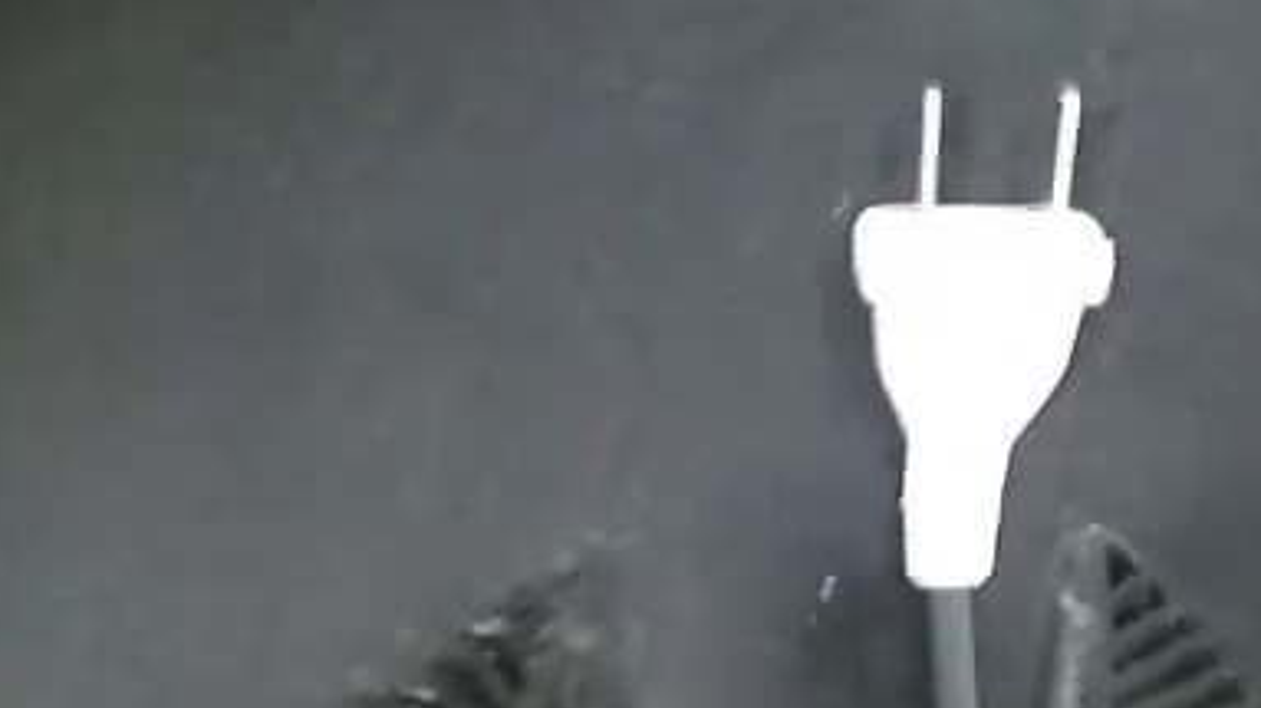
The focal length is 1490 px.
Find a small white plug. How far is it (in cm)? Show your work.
Position in the image: (979, 288)
Edges: (878, 350), (1082, 314)
Span in pixels = √((1082 − 878)² + (350 − 314)²) = 207 px
True span ≈ 2.1 cm
Depth = focal length × true span ÷ span in pixels = 1490 × 2.1 ÷ 207 = 15.1 cm
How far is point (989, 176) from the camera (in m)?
0.149
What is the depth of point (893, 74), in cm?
14.5
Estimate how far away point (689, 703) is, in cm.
16.8
